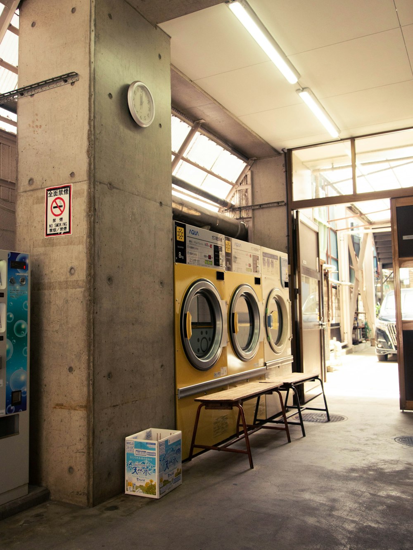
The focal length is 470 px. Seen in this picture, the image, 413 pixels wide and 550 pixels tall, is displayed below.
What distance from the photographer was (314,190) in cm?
678

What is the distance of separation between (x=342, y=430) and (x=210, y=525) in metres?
2.55

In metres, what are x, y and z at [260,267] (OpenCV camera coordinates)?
(0.63, -0.09, 5.43)

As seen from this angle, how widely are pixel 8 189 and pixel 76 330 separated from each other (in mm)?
1398

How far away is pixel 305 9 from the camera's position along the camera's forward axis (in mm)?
3662

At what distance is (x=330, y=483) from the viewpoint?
10.7 ft

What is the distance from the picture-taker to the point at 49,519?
2711mm

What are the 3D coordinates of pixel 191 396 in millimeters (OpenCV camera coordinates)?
(-125, 1009, 3902)

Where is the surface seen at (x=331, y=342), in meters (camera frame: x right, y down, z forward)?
(2.94, 1.59, 11.01)

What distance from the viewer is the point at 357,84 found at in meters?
4.85

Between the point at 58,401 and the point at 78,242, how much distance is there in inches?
40.8

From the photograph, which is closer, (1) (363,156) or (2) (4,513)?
(2) (4,513)

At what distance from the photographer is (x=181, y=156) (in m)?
5.53

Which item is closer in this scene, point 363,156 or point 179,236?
point 179,236

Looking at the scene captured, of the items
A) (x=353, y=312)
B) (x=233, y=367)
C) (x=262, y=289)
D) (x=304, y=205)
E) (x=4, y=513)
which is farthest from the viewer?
(x=353, y=312)

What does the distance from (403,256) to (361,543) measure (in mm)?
3970

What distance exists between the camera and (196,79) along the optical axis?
4738 mm

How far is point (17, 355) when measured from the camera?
2912 millimetres

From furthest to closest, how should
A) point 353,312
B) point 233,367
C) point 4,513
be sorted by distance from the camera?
point 353,312
point 233,367
point 4,513

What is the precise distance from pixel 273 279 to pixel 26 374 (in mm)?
3489

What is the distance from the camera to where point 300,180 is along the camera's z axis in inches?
267

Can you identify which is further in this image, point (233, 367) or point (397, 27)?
point (233, 367)

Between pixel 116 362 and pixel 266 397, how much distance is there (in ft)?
9.25
